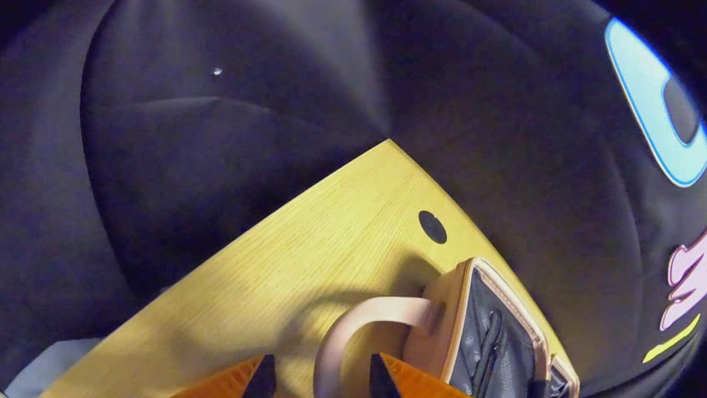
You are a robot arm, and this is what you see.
### What's the distance from my viewpoint to the spot at (216, 103)? No need to be exact. Reply in plain English.
In this image, the depth of the spot at (216, 103) is roughly 0.28 meters.

### What's the distance from my viewpoint to the spot at (543, 153)? No need to be exact. Reply in plain English.
In this image, the depth of the spot at (543, 153) is roughly 0.29 meters.

### What's the distance from my viewpoint to the spot at (139, 335)? No need to be exact. Reply in plain English.
In this image, the depth of the spot at (139, 335) is roughly 0.09 meters.

### What's the distance from my viewpoint to the spot at (132, 326)? No need to be exact. Reply in plain English.
In this image, the depth of the spot at (132, 326) is roughly 0.09 meters.

### What's the distance from my viewpoint to the spot at (418, 76)? No need to be exact. Reply in plain English.
In this image, the depth of the spot at (418, 76) is roughly 0.33 meters.

